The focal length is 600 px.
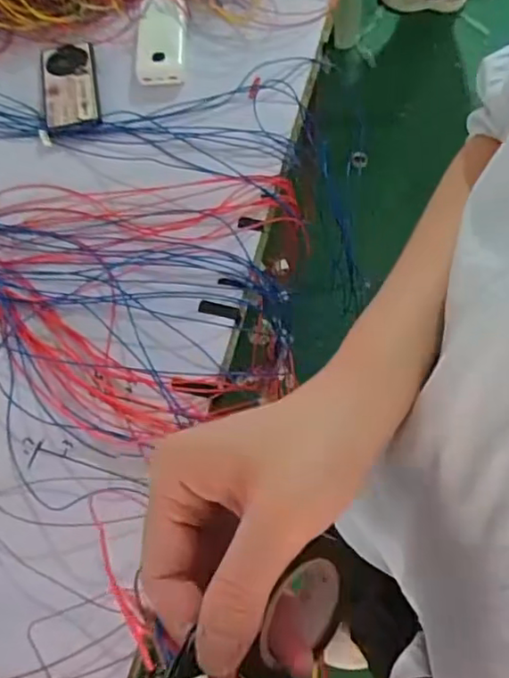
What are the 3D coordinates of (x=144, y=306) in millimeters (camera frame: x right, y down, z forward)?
(-126, -38, 685)

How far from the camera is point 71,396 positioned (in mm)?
655

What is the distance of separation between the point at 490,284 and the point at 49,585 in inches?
21.03

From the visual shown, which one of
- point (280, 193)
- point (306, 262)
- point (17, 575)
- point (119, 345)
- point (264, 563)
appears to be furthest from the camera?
point (306, 262)

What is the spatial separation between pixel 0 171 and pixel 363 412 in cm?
70.7

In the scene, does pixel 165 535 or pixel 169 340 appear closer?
pixel 165 535

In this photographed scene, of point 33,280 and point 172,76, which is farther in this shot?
point 172,76

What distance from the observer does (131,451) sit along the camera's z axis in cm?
62.2

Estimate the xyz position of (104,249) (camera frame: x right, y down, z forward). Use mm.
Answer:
(-180, -107, 713)

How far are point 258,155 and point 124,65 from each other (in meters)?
0.24

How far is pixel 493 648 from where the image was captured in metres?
0.22

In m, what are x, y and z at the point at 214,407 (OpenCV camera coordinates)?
(-0.044, 0.075, 0.656)

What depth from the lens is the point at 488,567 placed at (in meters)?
0.23

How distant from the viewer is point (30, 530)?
0.61 meters

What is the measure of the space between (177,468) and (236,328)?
468mm

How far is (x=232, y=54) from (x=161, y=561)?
76.4cm

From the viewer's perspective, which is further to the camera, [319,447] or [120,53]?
[120,53]

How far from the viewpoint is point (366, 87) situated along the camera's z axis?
1681mm

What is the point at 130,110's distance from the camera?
78.7 centimetres

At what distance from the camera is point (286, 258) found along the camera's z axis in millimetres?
993

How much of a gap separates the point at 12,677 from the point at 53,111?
25.78 inches

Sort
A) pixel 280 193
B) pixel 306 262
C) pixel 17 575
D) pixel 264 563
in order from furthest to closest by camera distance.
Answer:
pixel 306 262
pixel 280 193
pixel 17 575
pixel 264 563

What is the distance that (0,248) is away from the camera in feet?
2.38
